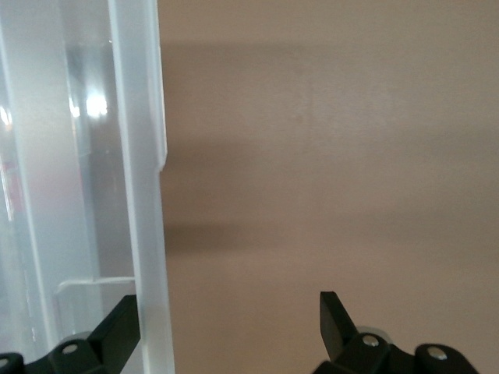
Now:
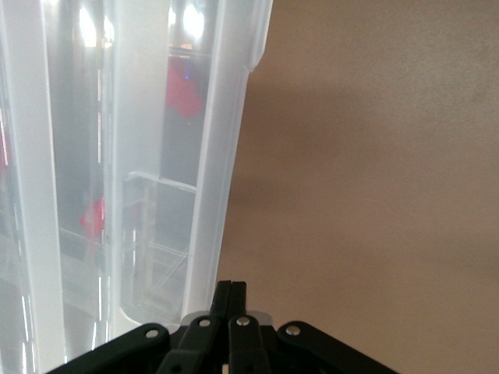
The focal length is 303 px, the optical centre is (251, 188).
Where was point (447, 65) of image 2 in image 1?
[276, 131]
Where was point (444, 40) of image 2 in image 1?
[267, 114]
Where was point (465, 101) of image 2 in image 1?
[296, 155]
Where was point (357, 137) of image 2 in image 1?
[225, 199]
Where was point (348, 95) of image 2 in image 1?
[207, 166]
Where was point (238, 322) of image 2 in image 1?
on the gripper
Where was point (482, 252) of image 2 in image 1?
[346, 266]
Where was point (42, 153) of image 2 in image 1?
out of view
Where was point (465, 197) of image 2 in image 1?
[320, 227]
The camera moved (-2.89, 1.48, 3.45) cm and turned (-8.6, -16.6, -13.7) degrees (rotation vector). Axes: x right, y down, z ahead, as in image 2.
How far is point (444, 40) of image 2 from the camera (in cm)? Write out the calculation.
Same point in image 1: (267, 114)
Lens distortion: small
Without the rotation = (267, 114) rotated by (8.6, 16.6, 13.7) degrees = (387, 75)
Shift in x = 387 − 444 = -57 px
Pixels from centre = 387 − 251 = 136 px
Depth = (focal length × move right − pixels from centre × move ahead) ÷ shift = (303 × (-2.89) − 136 × 3.45) ÷ (-57) = (-875.67 − 469.2) ÷ (-57) = -1344.87 ÷ (-57) = 23.6 cm
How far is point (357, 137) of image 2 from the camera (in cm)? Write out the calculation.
Same point in image 1: (225, 199)
Lens distortion: small
Without the rotation = (225, 199) rotated by (8.6, 16.6, 13.7) degrees = (317, 157)
Shift in x = 317 − 357 = -40 px
Pixels from centre = 317 − 251 = 66 px
Depth = (focal length × move right − pixels from centre × move ahead) ÷ shift = (303 × (-2.89) − 66 × 3.45) ÷ (-40) = (-875.67 − 227.7) ÷ (-40) = -1103.37 ÷ (-40) = 27.6 cm
